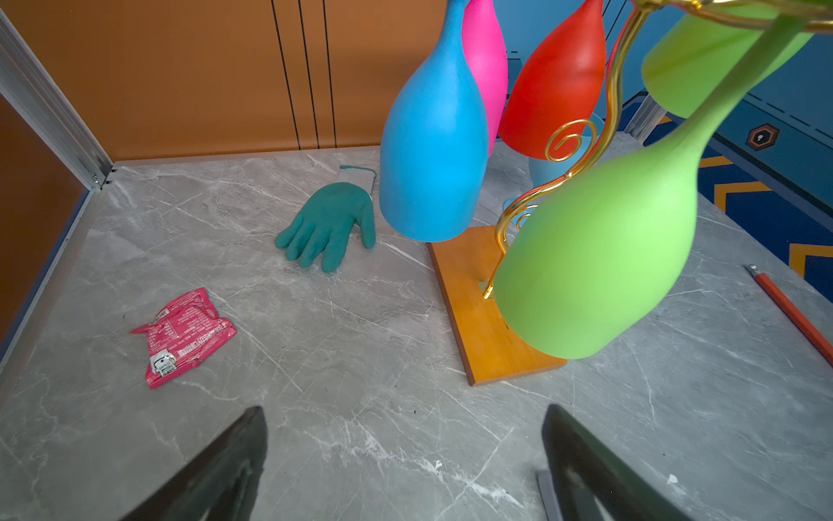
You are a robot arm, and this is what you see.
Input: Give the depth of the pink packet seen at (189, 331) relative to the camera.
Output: 32.7 centimetres
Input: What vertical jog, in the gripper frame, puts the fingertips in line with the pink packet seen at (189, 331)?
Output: down 13.0 centimetres
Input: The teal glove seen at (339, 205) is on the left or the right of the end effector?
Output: left
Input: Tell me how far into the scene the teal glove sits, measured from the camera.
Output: 45.9 centimetres
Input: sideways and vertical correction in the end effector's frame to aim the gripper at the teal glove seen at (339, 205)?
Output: left 9.9 centimetres and down 5.2 centimetres
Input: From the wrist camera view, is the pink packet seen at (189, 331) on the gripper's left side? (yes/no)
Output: yes
